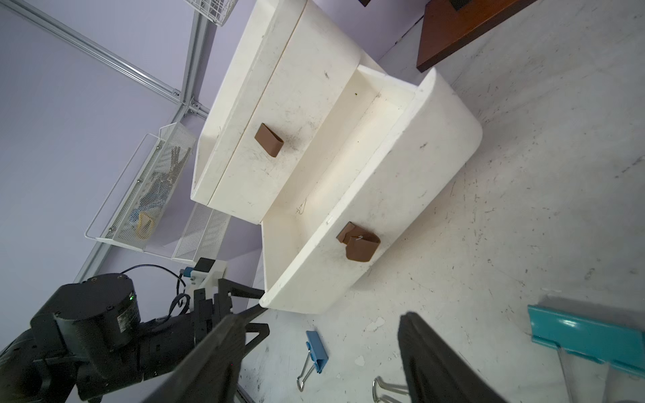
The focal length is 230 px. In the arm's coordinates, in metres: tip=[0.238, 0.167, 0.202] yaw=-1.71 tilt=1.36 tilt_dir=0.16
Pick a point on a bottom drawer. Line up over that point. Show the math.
Bottom drawer: at (397, 137)
Going straight down, the gripper lands at: (516, 373)
Offset right in the image ≈ 0.040 m, after correcting for the viewing angle (in raw pixels, the point is left of the landing spot)
Offset up in the image ≈ 0.119 m
Image right, in the arm's axes = (cos(yaw), sin(yaw)) = (cos(-1.71), sin(-1.71)) = (-0.139, -0.990)
Image up, in the arm's axes = (-sin(yaw), cos(yaw)) = (0.990, -0.139)
Move = offset right × image right + offset up × image up = 0.040 × (-0.139, -0.990) + 0.119 × (0.990, -0.139) = (0.112, -0.056) m
New position = tip + move = (0.238, 0.167) + (0.112, -0.056) = (0.350, 0.111) m
Distance to move = √(0.112² + (-0.056)²) = 0.125 m
Already lined up (within 0.02 m)? 0.125 ≥ 0.02, so no
